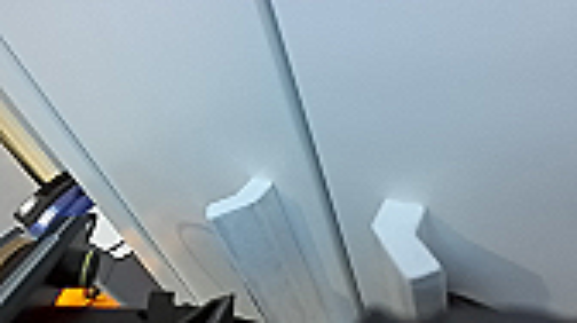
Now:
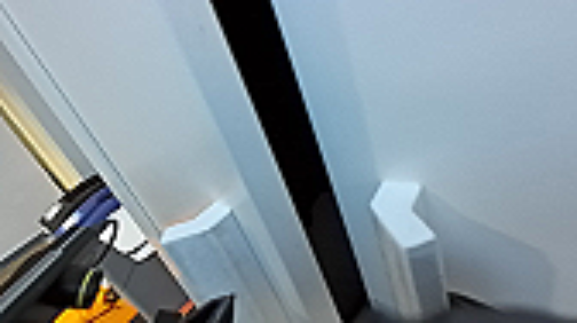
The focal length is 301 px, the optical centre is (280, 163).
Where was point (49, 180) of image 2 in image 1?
[25, 173]
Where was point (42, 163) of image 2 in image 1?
[14, 154]
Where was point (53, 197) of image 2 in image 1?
[28, 191]
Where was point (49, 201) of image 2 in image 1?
[25, 194]
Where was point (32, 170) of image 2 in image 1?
[2, 162]
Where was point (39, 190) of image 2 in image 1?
[10, 183]
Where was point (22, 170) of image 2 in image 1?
out of view
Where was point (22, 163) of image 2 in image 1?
out of view
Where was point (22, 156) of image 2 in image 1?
out of view
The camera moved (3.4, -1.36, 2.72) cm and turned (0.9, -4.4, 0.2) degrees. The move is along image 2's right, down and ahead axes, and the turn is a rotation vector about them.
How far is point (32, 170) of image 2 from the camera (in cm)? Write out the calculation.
Match in image 1: (2, 162)
Lens distortion: small
Without the rotation = (2, 162) rotated by (-0.9, 4.4, -0.2) degrees = (42, 168)
Shift in x = 42 − 32 = 10 px
Pixels from centre = 42 − 280 = -238 px
Depth = (focal length × move right − pixels from centre × move ahead) ÷ shift = (301 × 3.4 − (-238) × 2.72) ÷ 10 = (1023.4 − (-647.36)) ÷ 10 = 1670.76 ÷ 10 = 167.1 cm
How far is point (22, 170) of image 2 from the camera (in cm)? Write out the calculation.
Match in image 1: out of view, so can't triangulate
Depth ≈ 164.1 cm
